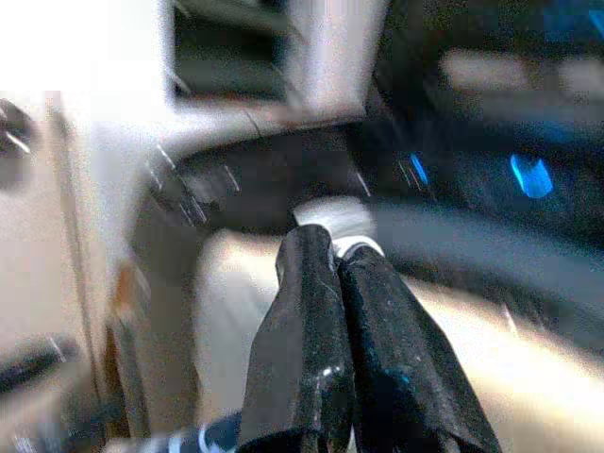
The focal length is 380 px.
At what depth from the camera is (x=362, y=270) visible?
0.08 metres

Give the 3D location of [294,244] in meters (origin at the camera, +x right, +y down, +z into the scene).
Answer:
(-0.002, 0.006, 0.087)

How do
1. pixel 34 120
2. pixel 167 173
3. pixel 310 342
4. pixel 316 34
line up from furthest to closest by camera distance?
pixel 316 34
pixel 34 120
pixel 167 173
pixel 310 342

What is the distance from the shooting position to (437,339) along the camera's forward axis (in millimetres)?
64

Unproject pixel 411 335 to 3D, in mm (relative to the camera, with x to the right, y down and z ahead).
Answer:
(18, 19, 62)

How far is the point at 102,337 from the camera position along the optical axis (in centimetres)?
79.5

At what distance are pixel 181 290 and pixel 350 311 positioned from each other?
25.4cm

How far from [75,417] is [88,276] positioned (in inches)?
13.35

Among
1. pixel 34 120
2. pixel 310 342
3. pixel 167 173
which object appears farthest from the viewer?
pixel 34 120

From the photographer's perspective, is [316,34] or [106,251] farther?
[316,34]

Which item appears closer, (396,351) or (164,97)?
(396,351)

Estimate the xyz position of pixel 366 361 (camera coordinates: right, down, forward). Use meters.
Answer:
(0.010, 0.022, 0.060)

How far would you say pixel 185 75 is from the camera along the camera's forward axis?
848 millimetres

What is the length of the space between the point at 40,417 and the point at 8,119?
0.60 m

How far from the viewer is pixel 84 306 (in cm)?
75.2

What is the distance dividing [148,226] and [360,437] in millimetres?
313

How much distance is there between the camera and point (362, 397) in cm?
6.0

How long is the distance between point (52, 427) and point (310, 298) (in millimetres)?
997

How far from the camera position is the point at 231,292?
0.793 ft

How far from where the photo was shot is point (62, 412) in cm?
79.9

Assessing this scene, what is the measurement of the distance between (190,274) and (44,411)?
744 millimetres

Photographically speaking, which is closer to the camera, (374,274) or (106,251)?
(374,274)

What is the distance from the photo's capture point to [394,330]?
6.2 centimetres
